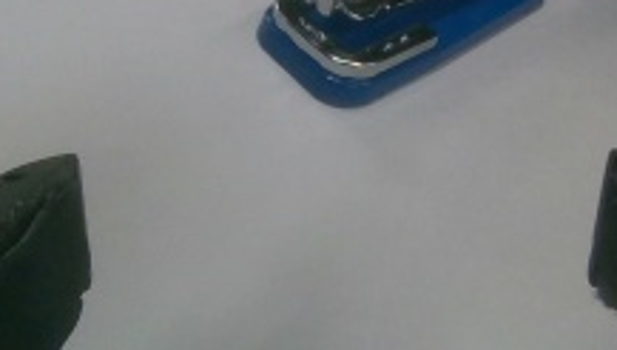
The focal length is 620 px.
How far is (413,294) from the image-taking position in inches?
7.15

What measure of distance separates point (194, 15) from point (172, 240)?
107 millimetres

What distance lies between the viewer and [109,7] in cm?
24.3

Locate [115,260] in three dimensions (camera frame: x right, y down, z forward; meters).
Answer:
(-0.055, 0.024, 0.173)

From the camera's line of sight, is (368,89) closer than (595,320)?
No

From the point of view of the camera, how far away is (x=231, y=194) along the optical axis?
7.63 inches

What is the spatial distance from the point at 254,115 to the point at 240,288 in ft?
0.222

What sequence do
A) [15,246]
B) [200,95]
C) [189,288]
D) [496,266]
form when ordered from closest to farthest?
[15,246], [189,288], [496,266], [200,95]

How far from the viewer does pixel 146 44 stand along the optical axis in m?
0.231

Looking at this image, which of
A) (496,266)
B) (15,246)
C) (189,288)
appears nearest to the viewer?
(15,246)

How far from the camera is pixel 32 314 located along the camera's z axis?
3.03 inches

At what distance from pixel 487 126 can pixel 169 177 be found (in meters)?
0.117

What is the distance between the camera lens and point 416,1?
0.241 meters

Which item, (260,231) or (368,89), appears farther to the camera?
(368,89)

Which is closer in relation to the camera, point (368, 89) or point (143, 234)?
point (143, 234)

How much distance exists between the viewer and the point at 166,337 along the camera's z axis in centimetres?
16.2

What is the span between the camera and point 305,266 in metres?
0.182

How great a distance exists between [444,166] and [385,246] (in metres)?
0.042

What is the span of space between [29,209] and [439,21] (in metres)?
0.202

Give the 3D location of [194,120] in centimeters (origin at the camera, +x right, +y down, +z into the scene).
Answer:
(-3.9, -1.9, 21.1)

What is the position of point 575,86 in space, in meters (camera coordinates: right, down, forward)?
(0.108, -0.036, 0.253)

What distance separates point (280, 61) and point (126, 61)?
0.057m

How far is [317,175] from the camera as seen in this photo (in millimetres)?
204
